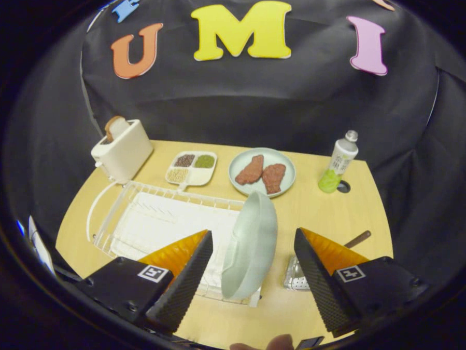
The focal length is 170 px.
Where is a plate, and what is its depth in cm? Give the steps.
Pixel: (274, 157)
Endpoints: (228, 169), (295, 175)
Apparent span = sqrt((295 - 228)**2 + (175 - 169)**2) = 67 px
Real span ~ 20.5 cm
Depth = focal length * real span / apparent span = 170 * 20.5 / 67 = 52.0 cm
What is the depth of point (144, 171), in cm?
50.2
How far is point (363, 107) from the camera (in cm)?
51.7
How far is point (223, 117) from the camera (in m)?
0.637
